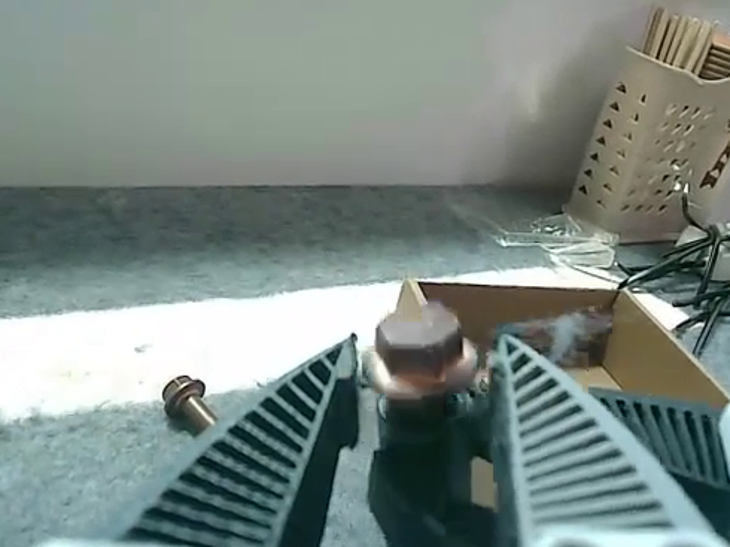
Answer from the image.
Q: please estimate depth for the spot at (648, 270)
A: The depth is 21.1 inches.
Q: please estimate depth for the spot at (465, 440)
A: The depth is 5.1 inches.
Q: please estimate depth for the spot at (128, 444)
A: The depth is 11.6 inches.
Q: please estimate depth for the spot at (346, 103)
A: The depth is 20.6 inches.
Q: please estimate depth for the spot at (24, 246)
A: The depth is 15.6 inches.
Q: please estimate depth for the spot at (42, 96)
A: The depth is 16.7 inches.
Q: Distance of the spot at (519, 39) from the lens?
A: About 22.1 inches from the camera.
